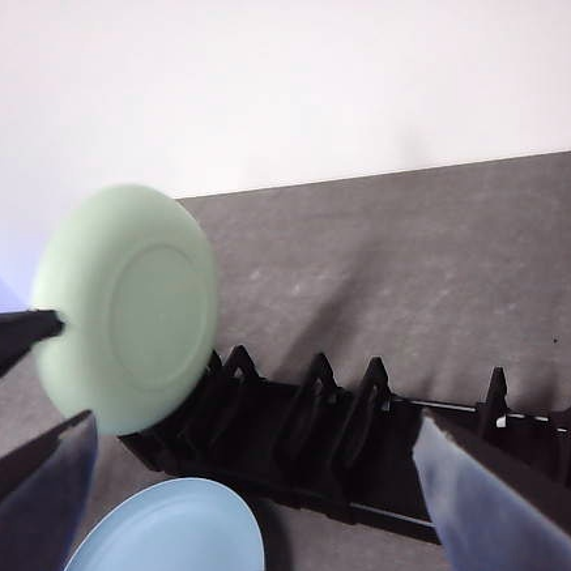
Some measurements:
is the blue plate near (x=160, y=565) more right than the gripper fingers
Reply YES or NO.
NO
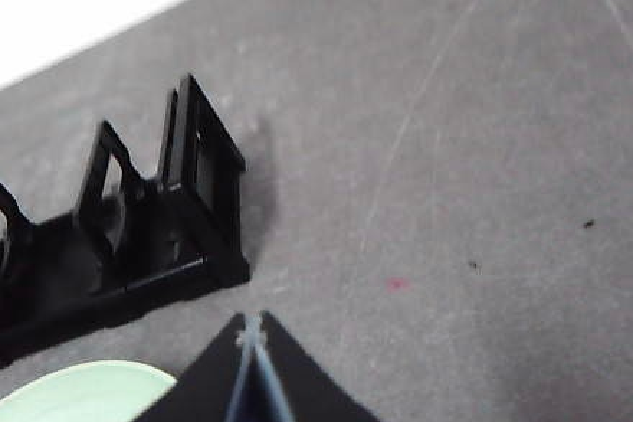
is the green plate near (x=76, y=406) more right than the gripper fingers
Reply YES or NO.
NO
